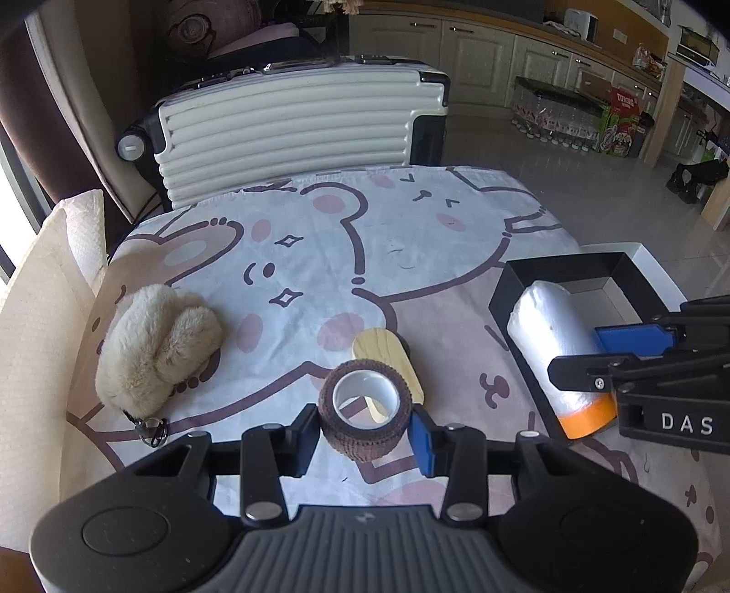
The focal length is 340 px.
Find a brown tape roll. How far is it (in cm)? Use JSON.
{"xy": [361, 377], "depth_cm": 15.3}
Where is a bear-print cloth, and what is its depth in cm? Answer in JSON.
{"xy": [300, 264], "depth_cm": 39.9}
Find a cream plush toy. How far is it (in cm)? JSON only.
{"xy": [163, 332], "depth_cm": 27.6}
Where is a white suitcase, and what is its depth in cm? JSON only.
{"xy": [285, 120], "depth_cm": 43.5}
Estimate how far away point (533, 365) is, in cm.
18.1
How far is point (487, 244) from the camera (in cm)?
42.6
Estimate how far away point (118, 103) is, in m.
0.364
